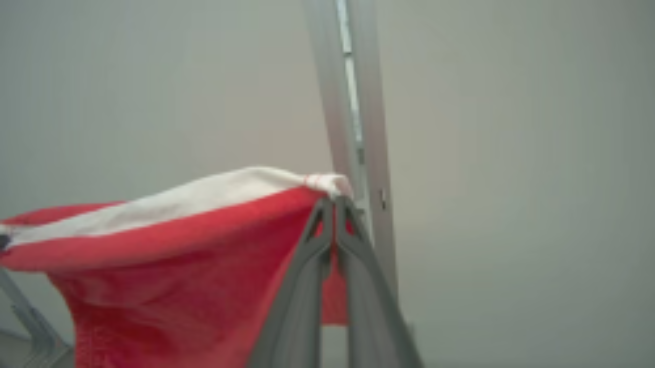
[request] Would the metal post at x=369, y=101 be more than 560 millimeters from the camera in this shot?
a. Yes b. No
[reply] b
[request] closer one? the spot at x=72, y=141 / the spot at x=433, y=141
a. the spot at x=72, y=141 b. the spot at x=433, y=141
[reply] b
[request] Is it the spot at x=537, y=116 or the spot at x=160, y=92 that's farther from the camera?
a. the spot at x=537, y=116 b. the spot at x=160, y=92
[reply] b
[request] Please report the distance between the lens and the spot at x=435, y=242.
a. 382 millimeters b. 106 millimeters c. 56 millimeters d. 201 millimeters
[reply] a
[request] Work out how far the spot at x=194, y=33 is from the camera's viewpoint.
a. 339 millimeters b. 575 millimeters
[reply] a
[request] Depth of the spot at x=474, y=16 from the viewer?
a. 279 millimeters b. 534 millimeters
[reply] a
